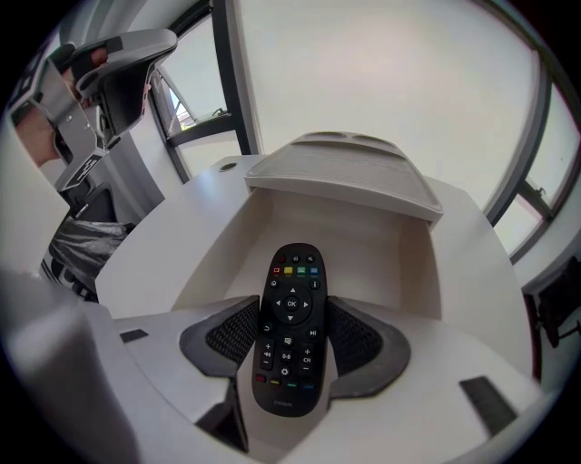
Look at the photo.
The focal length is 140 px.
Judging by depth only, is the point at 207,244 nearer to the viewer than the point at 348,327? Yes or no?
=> No
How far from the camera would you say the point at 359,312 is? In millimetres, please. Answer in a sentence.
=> I'd say 75 millimetres.
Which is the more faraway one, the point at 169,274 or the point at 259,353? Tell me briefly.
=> The point at 169,274.
